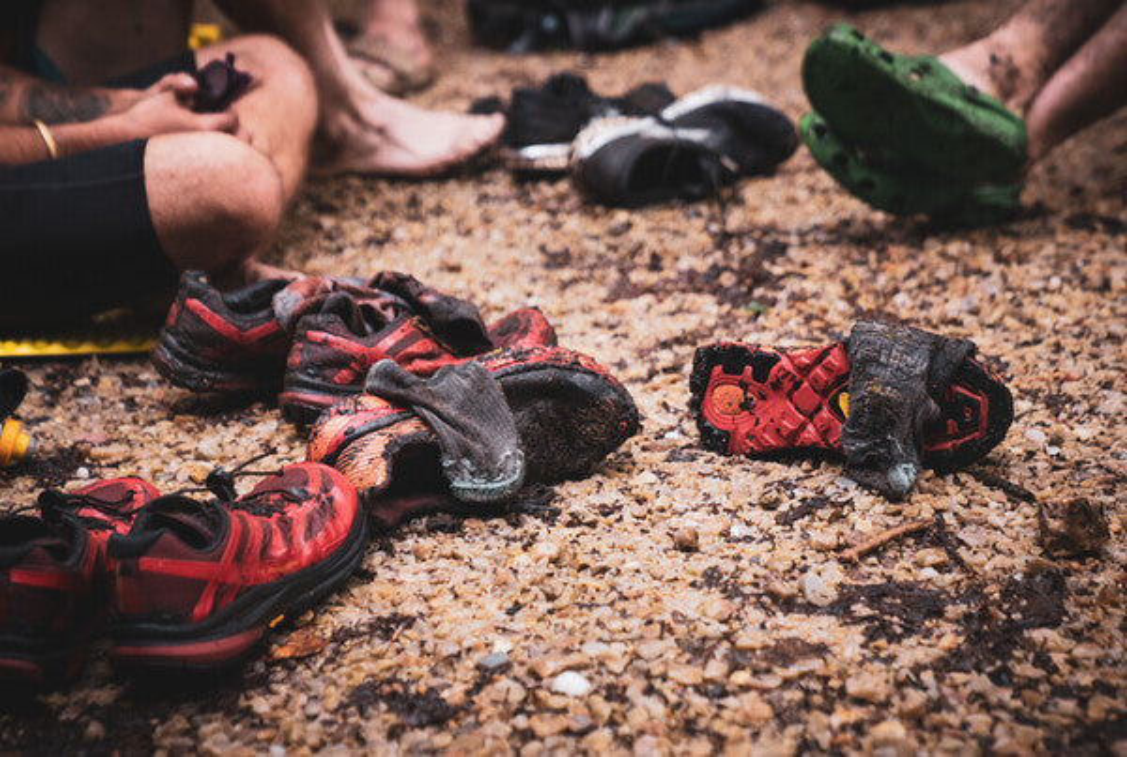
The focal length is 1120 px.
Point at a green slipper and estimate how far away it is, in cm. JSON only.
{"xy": [908, 183], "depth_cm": 122.7}
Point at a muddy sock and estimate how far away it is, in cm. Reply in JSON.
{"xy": [895, 401], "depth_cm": 84.8}
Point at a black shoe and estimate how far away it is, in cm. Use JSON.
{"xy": [682, 149], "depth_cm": 140.4}
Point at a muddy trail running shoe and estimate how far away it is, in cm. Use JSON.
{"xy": [538, 408], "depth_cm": 89.7}
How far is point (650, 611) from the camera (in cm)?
79.1
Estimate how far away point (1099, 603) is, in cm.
77.2
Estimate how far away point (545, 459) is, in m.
0.91
